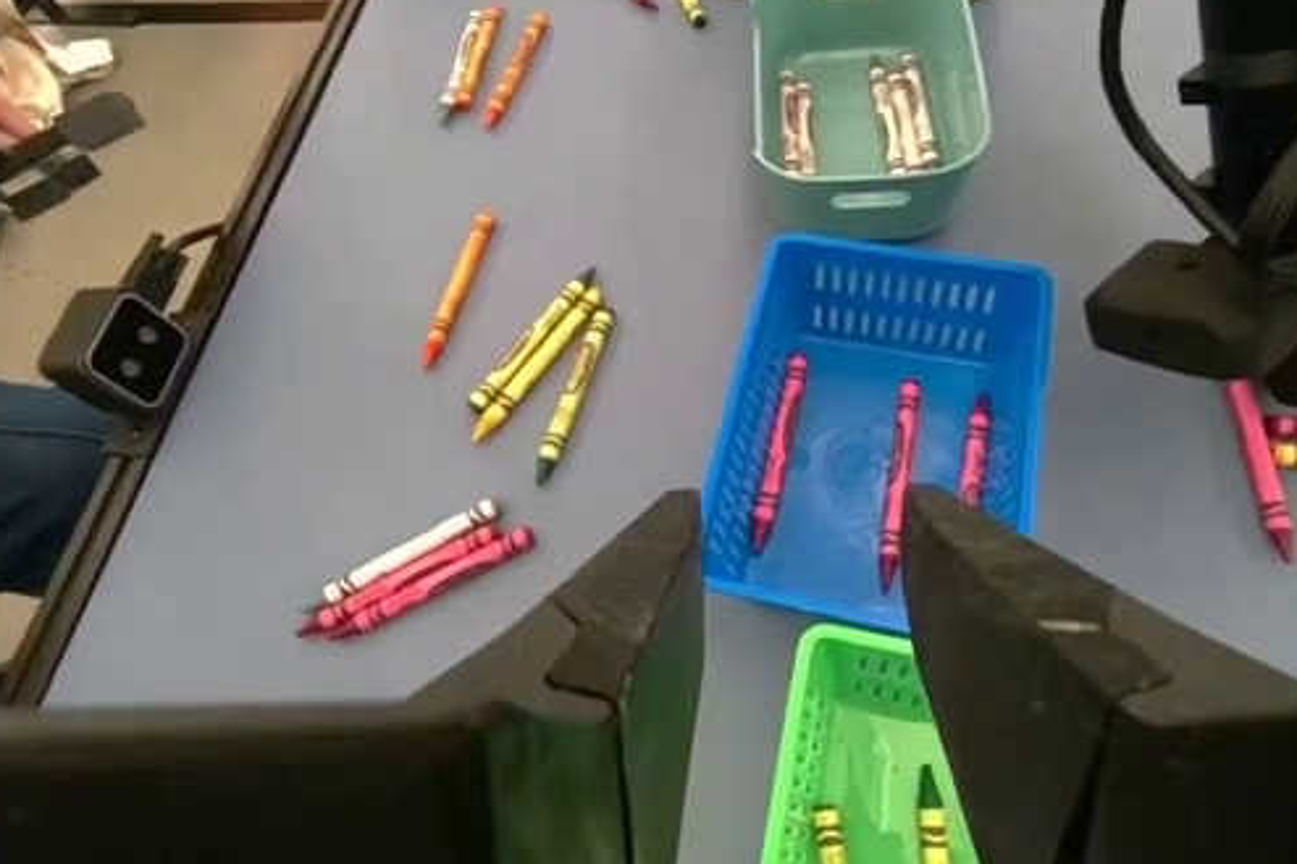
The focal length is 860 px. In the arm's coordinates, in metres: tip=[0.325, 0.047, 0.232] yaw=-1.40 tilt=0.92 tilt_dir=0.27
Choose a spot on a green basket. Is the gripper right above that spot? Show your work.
Green basket: at (859, 736)
Spot straight below the gripper: (820, 776)
Offset right in the image ≈ 0.015 m
Offset up in the image ≈ 0.016 m
Image right, in the arm's axes = (cos(yaw), sin(yaw)) = (cos(-1.40), sin(-1.40)) = (0.170, -0.985)
Image up, in the arm's axes = (-sin(yaw), cos(yaw)) = (0.985, 0.170)
Move = offset right · image right + offset up · image up = 0.015 · (0.170, -0.985) + 0.016 · (0.985, 0.170) = (0.018, -0.012) m
New position = tip + move = (0.325, 0.047) + (0.018, -0.012) = (0.343, 0.035) m
Distance to move = √(0.018² + (-0.012)²) = 0.022 m
Lined up (within 0.02 m)? 0.022 ≥ 0.02, so no
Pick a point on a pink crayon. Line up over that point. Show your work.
Pink crayon: at (1266, 471)
Spot straight below the gripper: (820, 776)
Offset right in the image ≈ 0.182 m
Offset up in the image ≈ 0.109 m
Image right, in the arm's axes = (cos(yaw), sin(yaw)) = (cos(-1.40), sin(-1.40)) = (0.170, -0.985)
Image up, in the arm's axes = (-sin(yaw), cos(yaw)) = (0.985, 0.170)
Move = offset right · image right + offset up · image up = 0.182 · (0.170, -0.985) + 0.109 · (0.985, 0.170) = (0.138, -0.161) m
New position = tip + move = (0.325, 0.047) + (0.138, -0.161) = (0.463, -0.114) m
Distance to move = √(0.138² + (-0.161)²) = 0.212 m
Already lined up (within 0.02 m)? 0.212 ≥ 0.02, so no
